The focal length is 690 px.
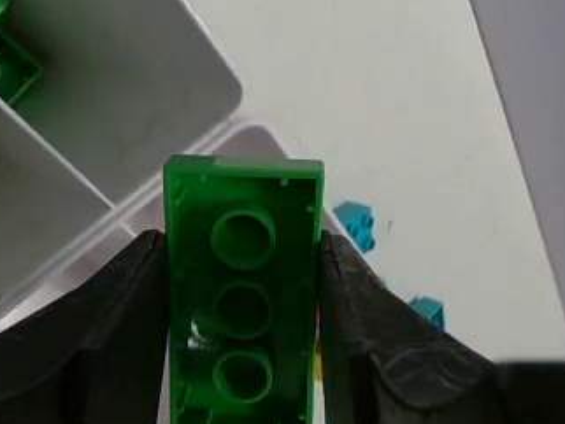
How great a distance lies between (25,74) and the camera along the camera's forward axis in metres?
0.261

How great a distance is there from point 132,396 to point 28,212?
0.415ft

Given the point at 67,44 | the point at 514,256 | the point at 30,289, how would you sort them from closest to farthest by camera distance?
the point at 30,289 < the point at 67,44 < the point at 514,256

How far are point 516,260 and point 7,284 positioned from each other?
0.585 metres

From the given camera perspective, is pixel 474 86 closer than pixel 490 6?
No

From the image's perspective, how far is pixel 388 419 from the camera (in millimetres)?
65

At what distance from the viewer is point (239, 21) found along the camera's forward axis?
0.364 m

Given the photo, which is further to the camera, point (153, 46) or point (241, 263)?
point (153, 46)

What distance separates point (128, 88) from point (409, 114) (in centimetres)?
31.1

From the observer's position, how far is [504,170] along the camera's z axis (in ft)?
2.068

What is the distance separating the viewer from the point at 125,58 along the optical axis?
0.722 ft

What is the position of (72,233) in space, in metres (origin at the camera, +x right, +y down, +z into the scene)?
(-0.061, 0.006, 0.200)

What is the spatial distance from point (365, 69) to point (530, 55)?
16.6 centimetres

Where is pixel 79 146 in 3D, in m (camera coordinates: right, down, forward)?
(-0.068, -0.022, 0.229)

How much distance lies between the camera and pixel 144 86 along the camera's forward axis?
0.720ft

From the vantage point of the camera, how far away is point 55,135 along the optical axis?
242 millimetres

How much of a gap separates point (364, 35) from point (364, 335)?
1.239ft

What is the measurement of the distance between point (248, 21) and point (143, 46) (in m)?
0.173

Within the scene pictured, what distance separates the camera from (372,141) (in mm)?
475

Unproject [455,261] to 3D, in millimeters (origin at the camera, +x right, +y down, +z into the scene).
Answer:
(149, 42, 601)

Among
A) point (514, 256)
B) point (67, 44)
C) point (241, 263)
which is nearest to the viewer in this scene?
point (241, 263)

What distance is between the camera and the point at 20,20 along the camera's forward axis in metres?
0.246
